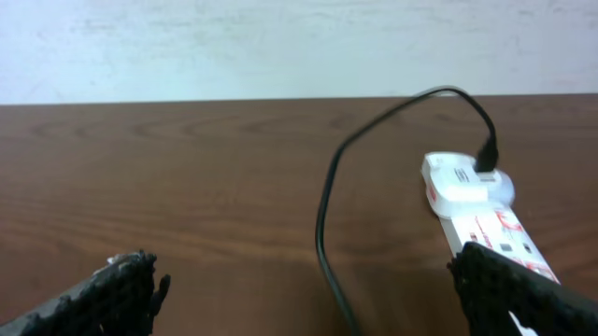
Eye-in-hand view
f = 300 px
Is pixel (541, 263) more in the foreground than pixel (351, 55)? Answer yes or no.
yes
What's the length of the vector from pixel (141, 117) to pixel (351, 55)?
0.395 meters
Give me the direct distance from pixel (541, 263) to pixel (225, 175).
0.341 meters
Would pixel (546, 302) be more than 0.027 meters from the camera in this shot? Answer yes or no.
yes
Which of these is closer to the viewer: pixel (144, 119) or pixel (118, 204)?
pixel (118, 204)
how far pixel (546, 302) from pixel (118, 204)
0.413 meters
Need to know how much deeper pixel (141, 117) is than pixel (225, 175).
0.152 meters
